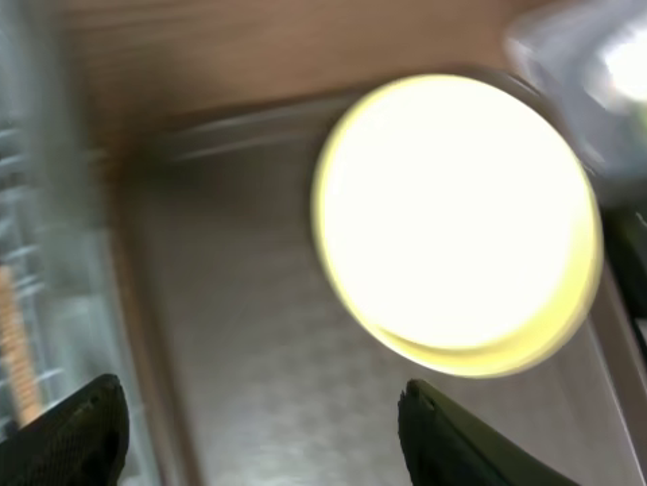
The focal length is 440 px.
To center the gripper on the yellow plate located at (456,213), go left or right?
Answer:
Right, judging by the image.
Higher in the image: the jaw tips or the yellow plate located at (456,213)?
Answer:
In the image, the yellow plate located at (456,213) appears higher than the jaw tips.
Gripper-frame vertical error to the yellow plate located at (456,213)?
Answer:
It's 38 mm down.
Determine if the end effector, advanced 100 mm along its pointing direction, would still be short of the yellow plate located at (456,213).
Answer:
yep
